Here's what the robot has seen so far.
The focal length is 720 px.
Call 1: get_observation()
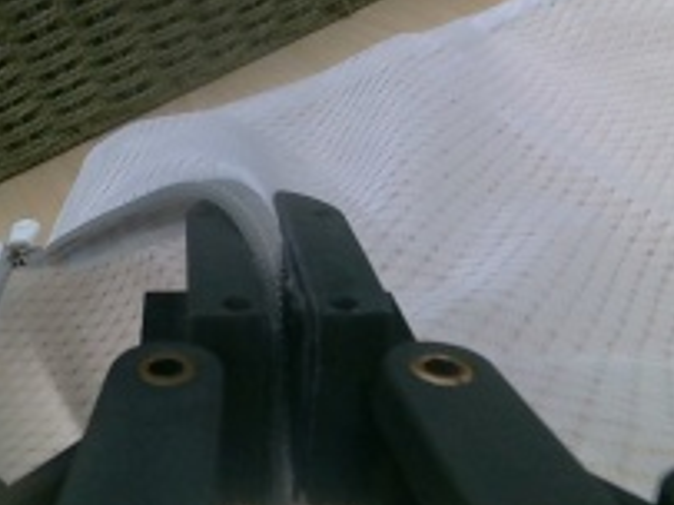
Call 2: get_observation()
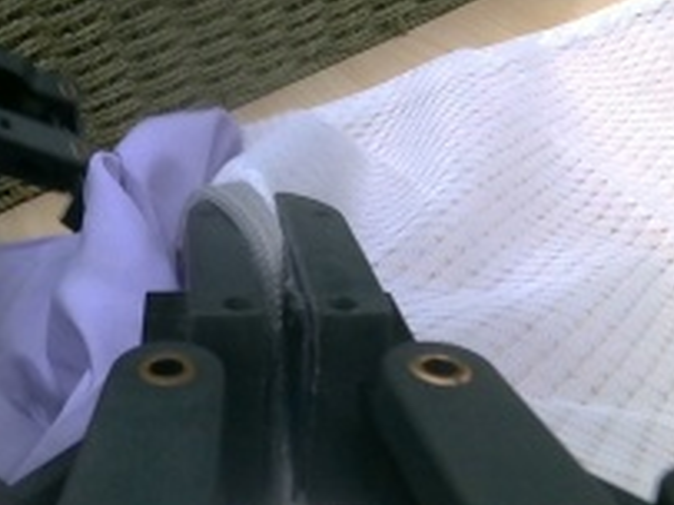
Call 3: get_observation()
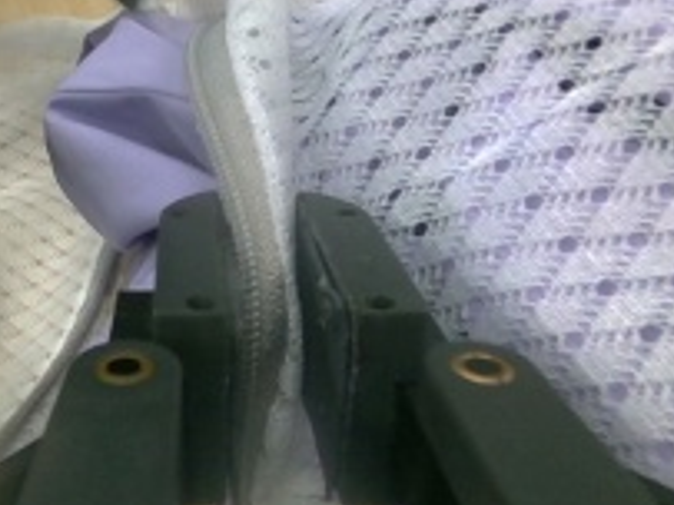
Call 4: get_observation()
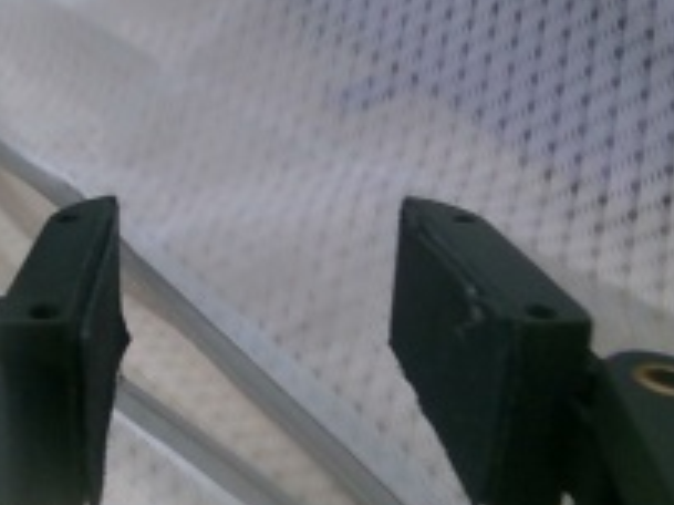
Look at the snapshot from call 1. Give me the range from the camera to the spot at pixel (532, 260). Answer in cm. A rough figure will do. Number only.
26
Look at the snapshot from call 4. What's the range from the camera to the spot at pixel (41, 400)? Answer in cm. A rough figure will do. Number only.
7
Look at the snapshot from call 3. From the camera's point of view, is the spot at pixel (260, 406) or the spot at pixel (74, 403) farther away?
spot at pixel (260, 406)
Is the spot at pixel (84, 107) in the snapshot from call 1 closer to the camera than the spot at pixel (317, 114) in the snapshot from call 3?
Nope
